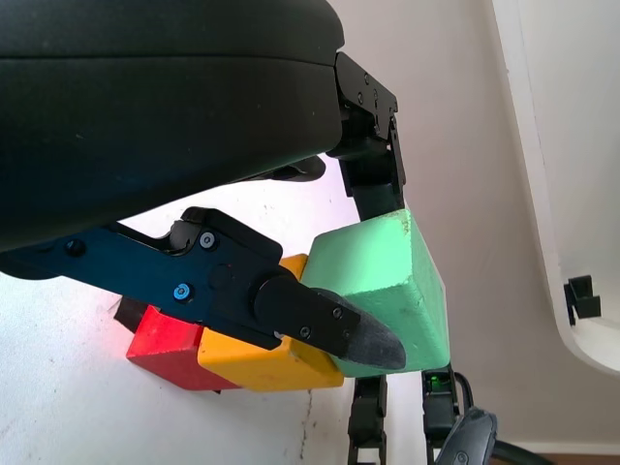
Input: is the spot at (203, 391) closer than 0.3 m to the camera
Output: Yes.
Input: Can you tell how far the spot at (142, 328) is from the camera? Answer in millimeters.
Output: Approximately 192 mm.
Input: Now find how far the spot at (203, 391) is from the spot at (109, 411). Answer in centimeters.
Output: Approximately 5.7 cm.
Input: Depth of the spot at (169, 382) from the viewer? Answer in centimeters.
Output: Approximately 20.2 cm.
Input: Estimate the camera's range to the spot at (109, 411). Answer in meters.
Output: Approximately 0.172 m.
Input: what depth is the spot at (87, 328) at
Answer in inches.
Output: Approximately 6.9 in.
